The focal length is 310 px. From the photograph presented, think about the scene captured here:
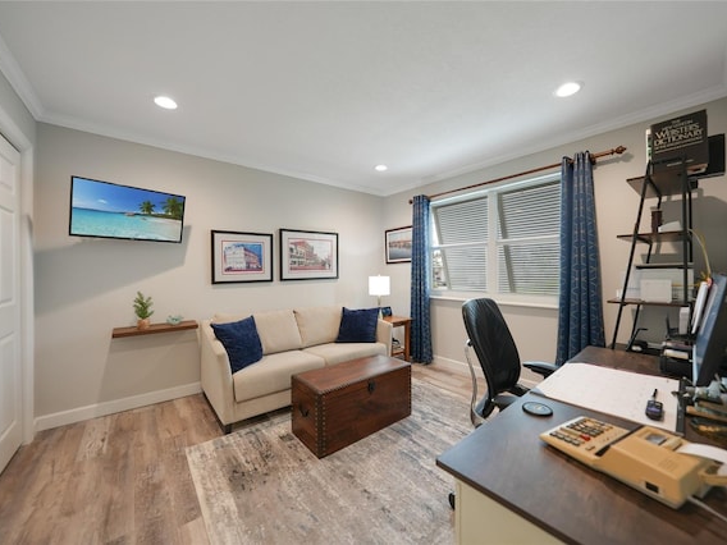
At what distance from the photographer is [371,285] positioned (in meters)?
4.24

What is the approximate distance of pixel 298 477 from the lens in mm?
1951

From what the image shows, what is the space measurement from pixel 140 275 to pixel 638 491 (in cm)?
362

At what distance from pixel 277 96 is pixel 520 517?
266cm

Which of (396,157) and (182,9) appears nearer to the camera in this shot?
(182,9)

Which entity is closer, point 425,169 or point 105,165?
point 105,165

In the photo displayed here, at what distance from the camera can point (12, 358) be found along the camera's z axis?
2.25 metres

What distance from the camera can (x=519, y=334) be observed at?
3237mm

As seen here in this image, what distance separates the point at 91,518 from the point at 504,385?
7.64 feet

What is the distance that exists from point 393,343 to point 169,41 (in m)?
3.66

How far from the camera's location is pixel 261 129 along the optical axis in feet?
9.35

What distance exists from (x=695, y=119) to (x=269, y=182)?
12.2 feet

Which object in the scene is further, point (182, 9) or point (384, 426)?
point (384, 426)

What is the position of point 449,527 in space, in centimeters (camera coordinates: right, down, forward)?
(44, 128, 152)

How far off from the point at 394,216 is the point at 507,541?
4.29m

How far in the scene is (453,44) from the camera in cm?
175

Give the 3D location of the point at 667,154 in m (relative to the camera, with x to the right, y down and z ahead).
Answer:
(1.88, -0.73, 1.80)

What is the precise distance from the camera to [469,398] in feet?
9.84

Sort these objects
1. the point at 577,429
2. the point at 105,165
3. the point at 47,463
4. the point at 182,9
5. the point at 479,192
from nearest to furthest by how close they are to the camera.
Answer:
the point at 577,429 → the point at 182,9 → the point at 47,463 → the point at 105,165 → the point at 479,192

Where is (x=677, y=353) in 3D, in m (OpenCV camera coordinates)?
(1.51, 0.39, 1.39)

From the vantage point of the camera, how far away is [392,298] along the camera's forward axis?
4762 millimetres

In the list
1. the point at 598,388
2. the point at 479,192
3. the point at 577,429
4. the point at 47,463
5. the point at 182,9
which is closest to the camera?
the point at 577,429

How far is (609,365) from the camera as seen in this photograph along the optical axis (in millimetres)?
1546
